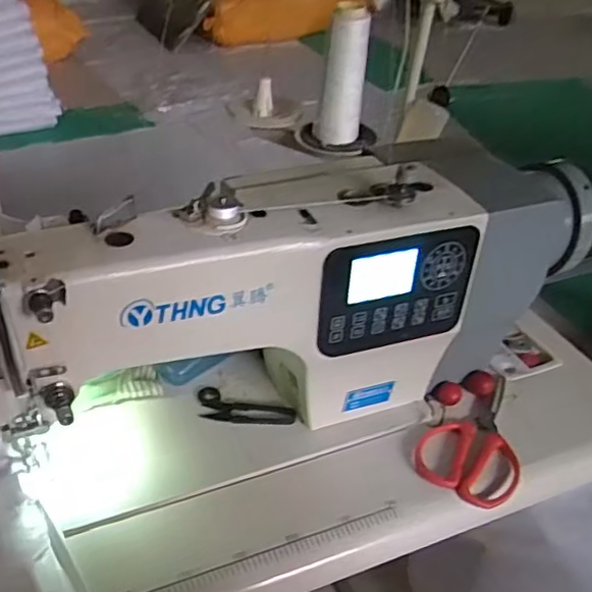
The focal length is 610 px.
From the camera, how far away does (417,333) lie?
593 millimetres

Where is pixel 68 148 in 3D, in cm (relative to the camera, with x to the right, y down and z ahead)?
(-99.6, -62.4, 275.4)

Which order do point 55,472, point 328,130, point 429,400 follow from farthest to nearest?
point 328,130
point 429,400
point 55,472

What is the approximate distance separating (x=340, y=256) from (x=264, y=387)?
8.76 inches

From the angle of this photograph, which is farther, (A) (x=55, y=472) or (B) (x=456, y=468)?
(B) (x=456, y=468)

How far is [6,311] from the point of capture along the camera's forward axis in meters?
0.415

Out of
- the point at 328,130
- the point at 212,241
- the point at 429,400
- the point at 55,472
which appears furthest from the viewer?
the point at 328,130

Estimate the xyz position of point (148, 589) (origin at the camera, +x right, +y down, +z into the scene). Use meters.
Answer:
(-0.123, 0.243, 0.467)

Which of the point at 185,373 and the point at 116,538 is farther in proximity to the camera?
the point at 185,373

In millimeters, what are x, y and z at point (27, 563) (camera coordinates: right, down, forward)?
(-221, 218, 456)

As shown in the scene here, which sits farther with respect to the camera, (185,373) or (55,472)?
(185,373)

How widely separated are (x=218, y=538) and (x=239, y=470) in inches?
3.96

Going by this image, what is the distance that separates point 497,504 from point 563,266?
26.0 cm

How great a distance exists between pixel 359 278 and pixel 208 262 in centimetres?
16.2

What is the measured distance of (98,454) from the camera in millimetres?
577

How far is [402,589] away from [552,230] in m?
0.884

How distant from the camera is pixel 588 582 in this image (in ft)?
2.476

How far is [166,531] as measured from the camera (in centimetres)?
49.9

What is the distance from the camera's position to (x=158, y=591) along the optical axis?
0.469 m

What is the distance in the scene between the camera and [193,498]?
1.711 feet

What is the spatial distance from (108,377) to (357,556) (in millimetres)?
318

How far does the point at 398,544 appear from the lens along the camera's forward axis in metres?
0.542

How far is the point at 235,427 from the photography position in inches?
24.68
